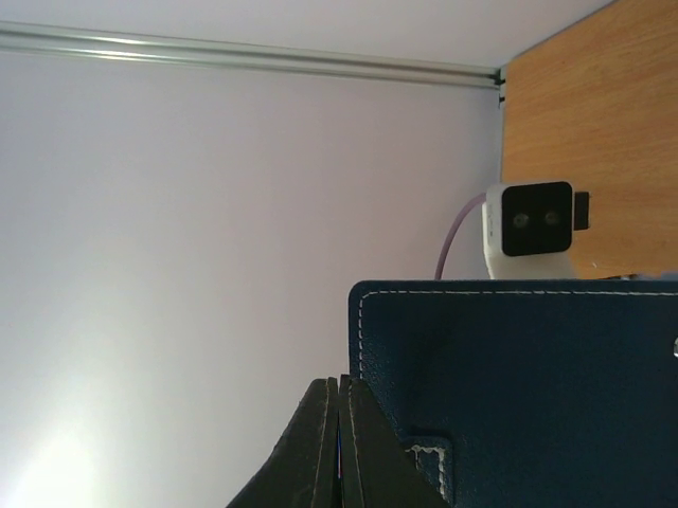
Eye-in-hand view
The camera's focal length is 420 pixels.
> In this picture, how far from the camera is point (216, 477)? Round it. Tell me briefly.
Roughly 0.71 metres from the viewpoint.
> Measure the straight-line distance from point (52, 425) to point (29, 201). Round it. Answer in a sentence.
That's roughly 0.34 metres.
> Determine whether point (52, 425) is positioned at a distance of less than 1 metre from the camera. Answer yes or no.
Yes
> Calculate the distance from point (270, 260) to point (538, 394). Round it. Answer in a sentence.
It's about 0.60 metres.
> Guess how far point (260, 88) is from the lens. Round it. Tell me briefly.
About 0.66 metres from the camera.
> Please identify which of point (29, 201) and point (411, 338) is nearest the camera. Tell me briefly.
Going with point (411, 338).
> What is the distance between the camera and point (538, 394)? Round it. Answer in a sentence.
Point (538, 394) sits about 0.11 metres away.
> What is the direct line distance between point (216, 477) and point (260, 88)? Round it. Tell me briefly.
Close to 0.65 metres.
